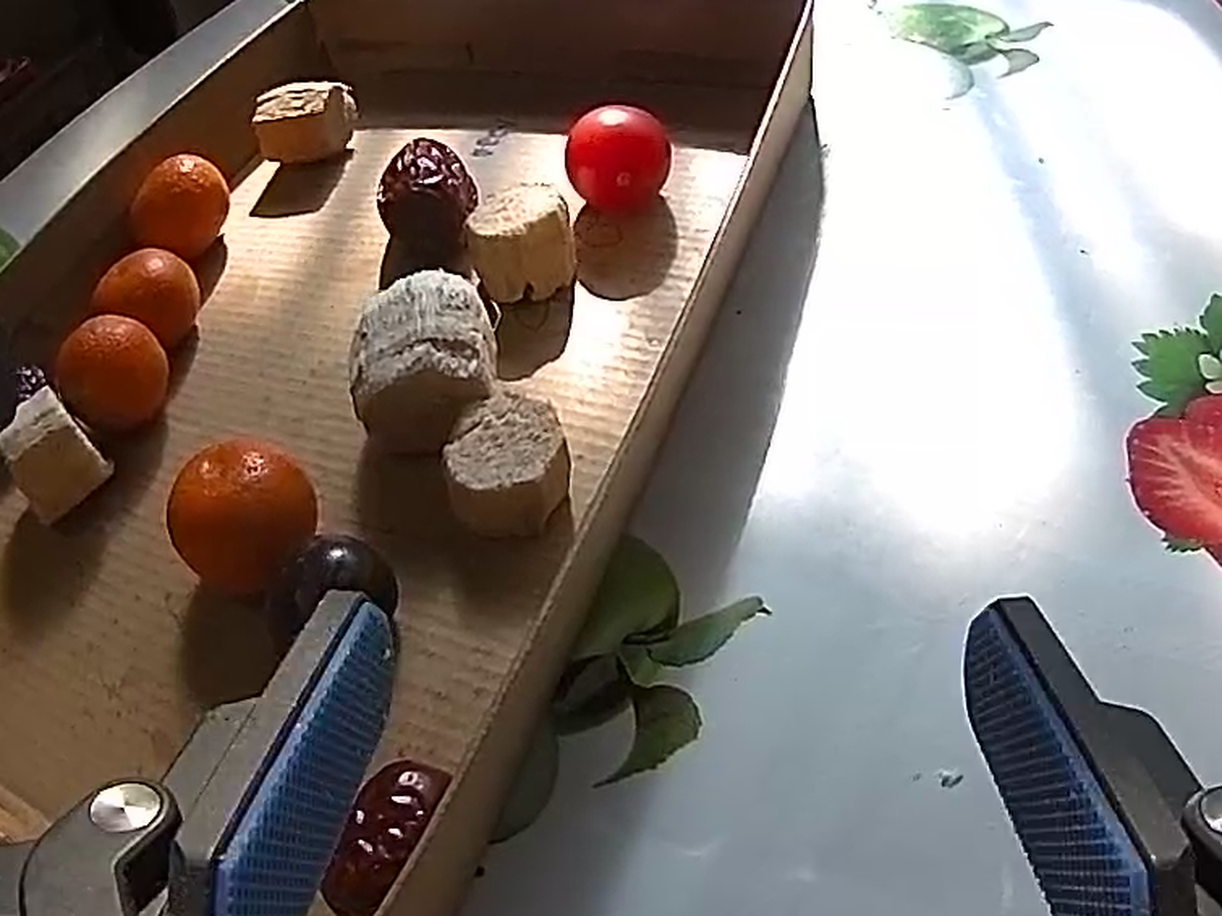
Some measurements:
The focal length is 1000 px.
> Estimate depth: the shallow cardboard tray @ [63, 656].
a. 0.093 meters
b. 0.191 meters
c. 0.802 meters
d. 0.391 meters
b
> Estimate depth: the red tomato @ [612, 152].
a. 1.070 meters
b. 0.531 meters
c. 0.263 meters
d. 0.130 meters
c
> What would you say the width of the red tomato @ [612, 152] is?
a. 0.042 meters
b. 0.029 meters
b
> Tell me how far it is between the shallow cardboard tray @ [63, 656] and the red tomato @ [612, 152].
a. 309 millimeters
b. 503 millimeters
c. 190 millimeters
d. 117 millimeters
c
